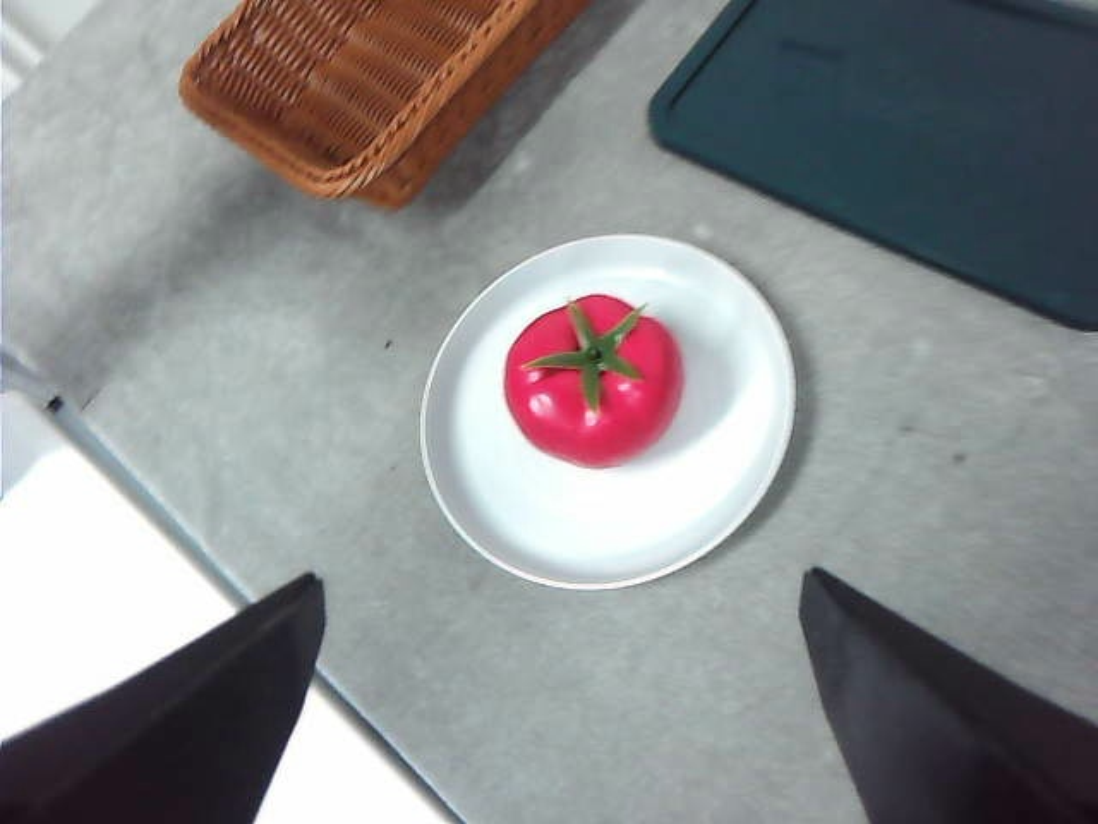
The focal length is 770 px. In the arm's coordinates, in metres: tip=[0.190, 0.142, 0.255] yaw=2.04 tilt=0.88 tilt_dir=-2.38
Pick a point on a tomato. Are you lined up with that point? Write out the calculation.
Tomato: at (592, 373)
Spot straight below the gripper: (744, 720)
Offset right in the picture: about -0.042 m
Offset up in the picture: about 0.132 m
Picture right, in the arm's axes = (cos(yaw), sin(yaw)) = (cos(2.04), sin(2.04)) = (-0.452, 0.892)
Picture up, in the arm's axes = (-sin(yaw), cos(yaw)) = (-0.892, -0.452)
Move = offset right * picture right + offset up * picture up = -0.042 * (-0.452, 0.892) + 0.132 * (-0.892, -0.452) = (-0.099, -0.097) m
New position = tip + move = (0.190, 0.142) + (-0.099, -0.097) = (0.091, 0.045) m
Length of the move = sqrt((-0.099)^2 + (-0.097)^2) = 0.139 m
Lined up (within 0.02 m)? 0.139 >= 0.02, so no
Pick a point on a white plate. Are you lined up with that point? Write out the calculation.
White plate: at (561, 524)
Spot straight below the gripper: (744, 720)
Offset right in the picture: about -0.076 m
Offset up in the picture: about 0.088 m
Picture right, in the arm's axes = (cos(yaw), sin(yaw)) = (cos(2.04), sin(2.04)) = (-0.452, 0.892)
Picture up, in the arm's axes = (-sin(yaw), cos(yaw)) = (-0.892, -0.452)
Move = offset right * picture right + offset up * picture up = -0.076 * (-0.452, 0.892) + 0.088 * (-0.892, -0.452) = (-0.044, -0.108) m
New position = tip + move = (0.190, 0.142) + (-0.044, -0.108) = (0.146, 0.034) m
Length of the move = sqrt((-0.044)^2 + (-0.108)^2) = 0.117 m
Lined up (within 0.02 m)? 0.117 >= 0.02, so no
